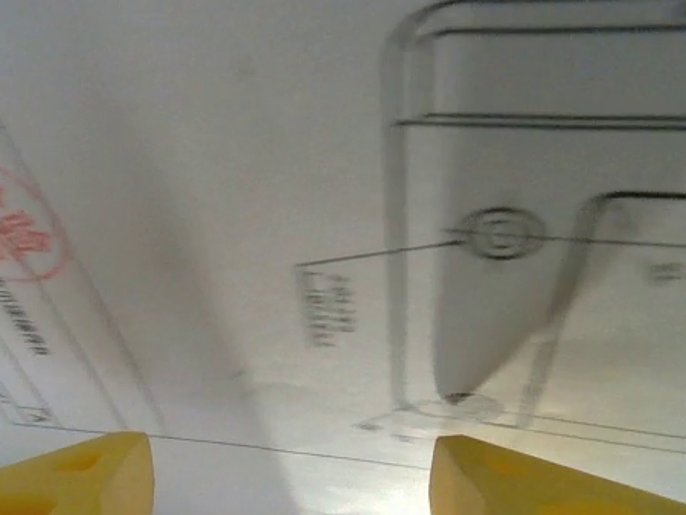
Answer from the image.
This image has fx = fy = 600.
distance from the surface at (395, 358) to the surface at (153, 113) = 0.048 m.
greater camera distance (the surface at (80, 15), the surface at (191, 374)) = The surface at (191, 374).
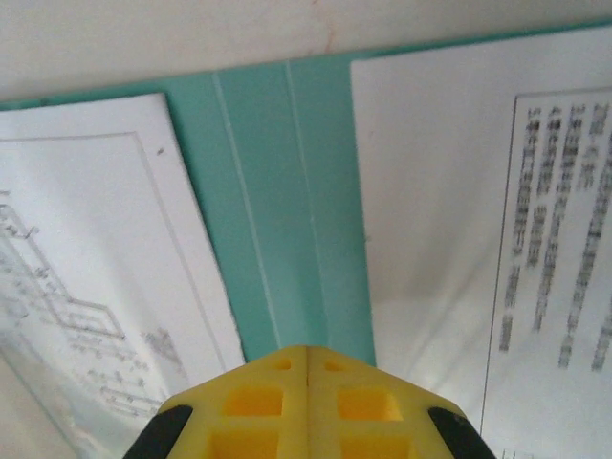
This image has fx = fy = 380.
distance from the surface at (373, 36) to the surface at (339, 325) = 0.082 m.
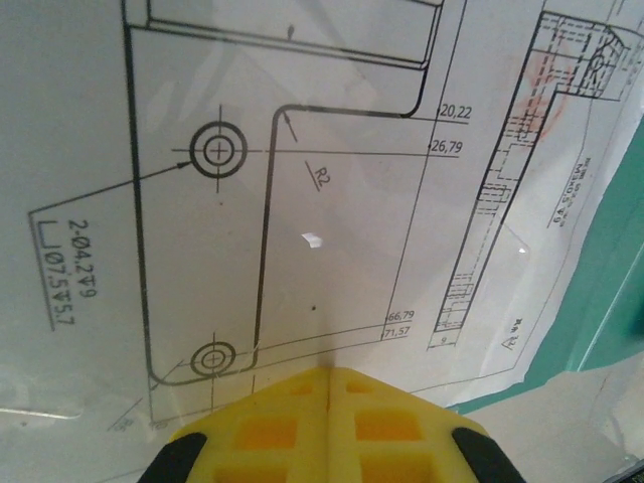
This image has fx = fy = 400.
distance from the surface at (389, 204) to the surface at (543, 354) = 0.104 m.
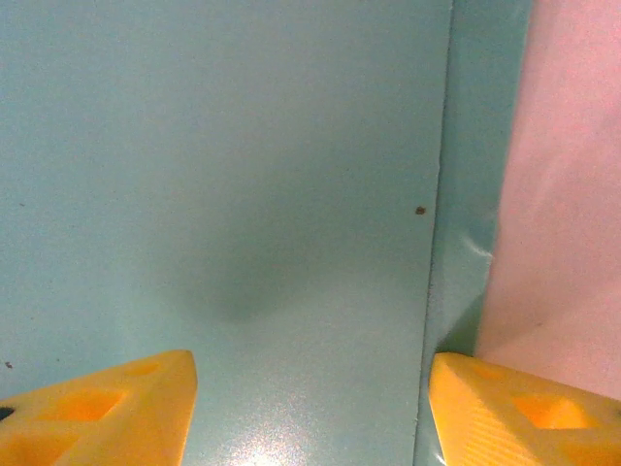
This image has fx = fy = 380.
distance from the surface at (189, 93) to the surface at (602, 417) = 0.096 m.
